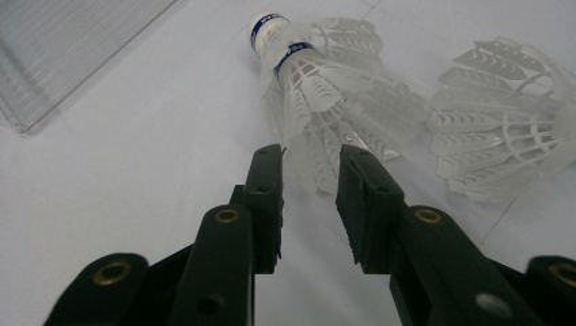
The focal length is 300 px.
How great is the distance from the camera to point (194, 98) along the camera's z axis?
0.600 ft

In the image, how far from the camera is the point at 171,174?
16.7cm

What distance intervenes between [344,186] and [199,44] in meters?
0.156

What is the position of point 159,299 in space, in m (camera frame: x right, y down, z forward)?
(-0.027, 0.029, 0.061)

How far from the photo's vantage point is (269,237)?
7.6 cm

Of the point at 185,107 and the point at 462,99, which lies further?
the point at 185,107

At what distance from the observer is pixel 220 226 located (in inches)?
2.70

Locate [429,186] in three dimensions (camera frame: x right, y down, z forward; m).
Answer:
(0.067, 0.011, 0.139)

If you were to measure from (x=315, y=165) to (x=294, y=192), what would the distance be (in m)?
0.018

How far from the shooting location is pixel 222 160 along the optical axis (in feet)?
0.538

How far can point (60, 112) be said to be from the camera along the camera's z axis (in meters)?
0.200

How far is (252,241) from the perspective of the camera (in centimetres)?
6.5

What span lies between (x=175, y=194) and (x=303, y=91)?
0.093 metres

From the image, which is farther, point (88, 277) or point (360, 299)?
point (360, 299)

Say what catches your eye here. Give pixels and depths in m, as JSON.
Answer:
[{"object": "bin", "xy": [61, 53], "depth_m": 0.220}]

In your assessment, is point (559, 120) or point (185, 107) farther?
point (185, 107)

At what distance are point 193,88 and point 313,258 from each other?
125mm

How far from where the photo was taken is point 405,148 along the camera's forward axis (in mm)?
147
